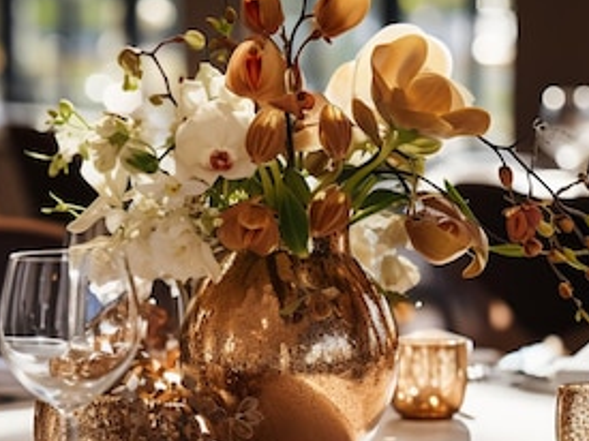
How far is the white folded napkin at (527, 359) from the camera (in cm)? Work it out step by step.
Edge pixels: (497, 370), (563, 344)
Physical size ≈ 8.5 cm
Apparent size = √((563 − 497)² + (370 − 344)²) = 71 px
Focal length ≈ 1940 px
Distance from the camera = focal length × physical size ÷ apparent size = 1940 × 8.5 ÷ 71 = 232.3 cm
